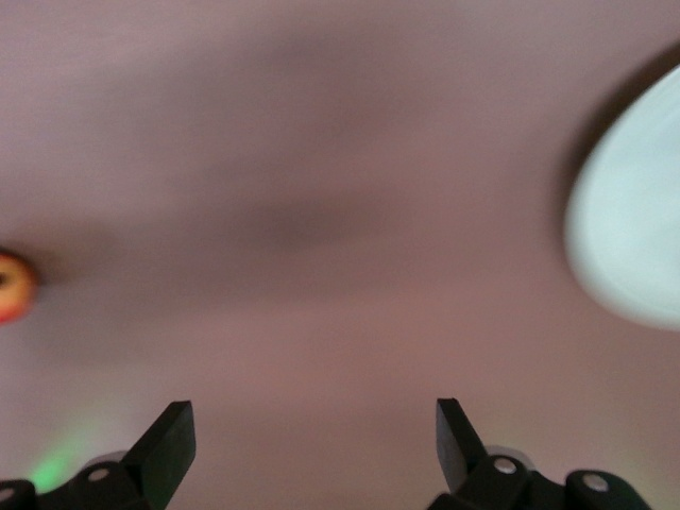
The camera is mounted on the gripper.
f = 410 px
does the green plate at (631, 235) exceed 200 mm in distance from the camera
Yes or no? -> Yes.
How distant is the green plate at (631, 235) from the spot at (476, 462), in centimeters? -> 27.9 cm.
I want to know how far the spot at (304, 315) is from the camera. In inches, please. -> 16.3 in.
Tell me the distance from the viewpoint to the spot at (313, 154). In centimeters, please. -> 31.7 cm.
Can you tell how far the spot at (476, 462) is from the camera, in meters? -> 0.111 m.
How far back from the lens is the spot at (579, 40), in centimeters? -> 24.9 cm.
